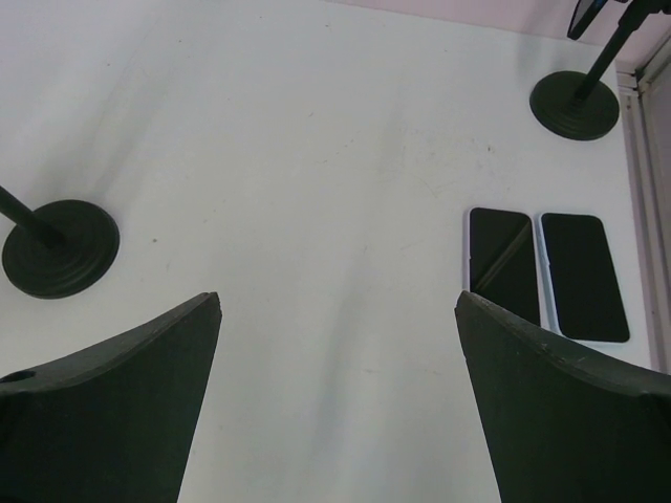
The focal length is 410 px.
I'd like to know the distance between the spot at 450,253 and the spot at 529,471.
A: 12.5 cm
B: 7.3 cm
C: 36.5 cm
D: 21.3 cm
C
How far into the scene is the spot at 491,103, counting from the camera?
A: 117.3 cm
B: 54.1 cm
B
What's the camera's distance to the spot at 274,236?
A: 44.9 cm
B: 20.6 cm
A
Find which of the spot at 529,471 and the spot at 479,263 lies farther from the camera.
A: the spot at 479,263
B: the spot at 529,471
A
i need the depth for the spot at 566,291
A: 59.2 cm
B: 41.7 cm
B
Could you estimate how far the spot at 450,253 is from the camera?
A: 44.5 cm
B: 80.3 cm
A
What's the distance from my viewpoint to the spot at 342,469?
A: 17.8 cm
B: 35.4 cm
B
